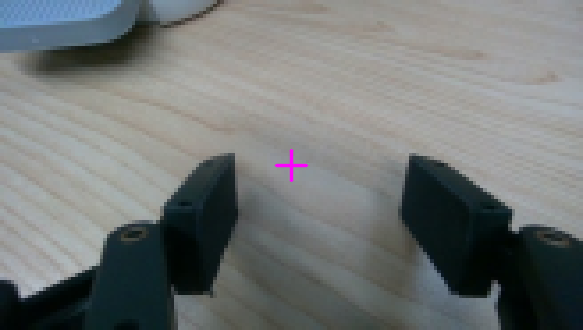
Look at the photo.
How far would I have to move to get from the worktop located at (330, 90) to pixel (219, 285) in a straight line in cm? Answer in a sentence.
Between the worktop located at (330, 90) and pixel (219, 285), the distance is 9 centimetres.
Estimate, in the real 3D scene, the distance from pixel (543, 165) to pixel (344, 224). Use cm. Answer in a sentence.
A straight line from pixel (543, 165) to pixel (344, 224) would be 8 centimetres long.
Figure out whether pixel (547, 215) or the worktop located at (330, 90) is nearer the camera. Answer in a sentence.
Of the worktop located at (330, 90) and pixel (547, 215), nearest the camera position is pixel (547, 215).
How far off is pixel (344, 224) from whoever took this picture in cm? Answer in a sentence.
From the lens, pixel (344, 224) is about 10 centimetres away.
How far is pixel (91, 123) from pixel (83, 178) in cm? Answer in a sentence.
A straight line from pixel (91, 123) to pixel (83, 178) would be 3 centimetres long.
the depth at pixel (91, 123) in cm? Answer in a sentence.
The distance from the camera to pixel (91, 123) is 13 centimetres.
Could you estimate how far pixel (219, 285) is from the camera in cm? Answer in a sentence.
From the viewpoint of this photo, pixel (219, 285) is 10 centimetres away.
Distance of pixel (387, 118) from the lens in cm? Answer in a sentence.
Measured from the camera, pixel (387, 118) is 13 centimetres away.
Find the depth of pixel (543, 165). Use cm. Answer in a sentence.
Looking through the camera, pixel (543, 165) is about 12 centimetres away.
